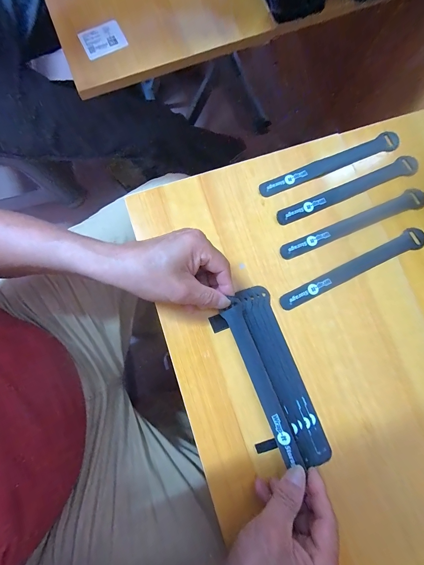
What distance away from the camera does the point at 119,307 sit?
0.40m

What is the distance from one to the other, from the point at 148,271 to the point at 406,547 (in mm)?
396

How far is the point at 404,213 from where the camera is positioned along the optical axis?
1.108 feet

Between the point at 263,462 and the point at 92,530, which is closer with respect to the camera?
the point at 263,462

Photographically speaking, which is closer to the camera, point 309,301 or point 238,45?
point 309,301

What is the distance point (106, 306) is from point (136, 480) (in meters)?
0.24

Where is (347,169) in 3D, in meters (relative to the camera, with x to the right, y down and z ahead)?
(0.179, -0.149, 0.349)

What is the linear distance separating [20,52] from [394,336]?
987 mm

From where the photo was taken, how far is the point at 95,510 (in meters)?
0.33

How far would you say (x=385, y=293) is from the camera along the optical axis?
319mm

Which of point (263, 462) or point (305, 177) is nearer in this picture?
point (263, 462)

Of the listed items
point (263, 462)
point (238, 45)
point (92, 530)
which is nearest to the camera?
point (263, 462)

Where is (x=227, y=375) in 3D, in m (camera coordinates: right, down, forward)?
(0.018, 0.106, 0.303)

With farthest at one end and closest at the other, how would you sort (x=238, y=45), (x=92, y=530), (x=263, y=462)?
(x=238, y=45)
(x=92, y=530)
(x=263, y=462)

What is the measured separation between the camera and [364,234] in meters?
0.33

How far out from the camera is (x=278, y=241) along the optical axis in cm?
33.2

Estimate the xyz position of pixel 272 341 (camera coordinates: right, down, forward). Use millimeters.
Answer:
(71, 69, 308)

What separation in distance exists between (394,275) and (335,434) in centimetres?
20.0

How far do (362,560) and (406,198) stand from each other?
0.43m

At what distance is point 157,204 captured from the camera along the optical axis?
1.131ft

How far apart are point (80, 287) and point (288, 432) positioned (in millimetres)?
316

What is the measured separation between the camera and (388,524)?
0.960ft

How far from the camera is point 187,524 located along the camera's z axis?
0.32 m
